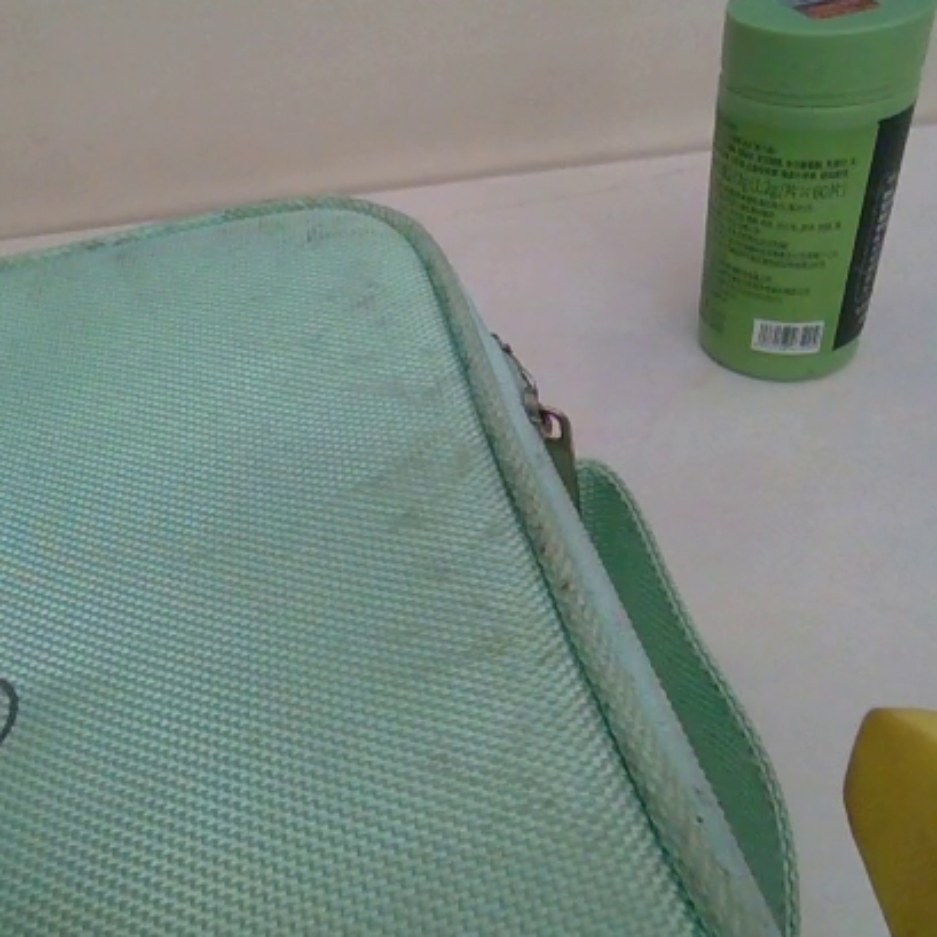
the green cylindrical bottle vs the green woven pouch gripper proximity ... The green woven pouch.
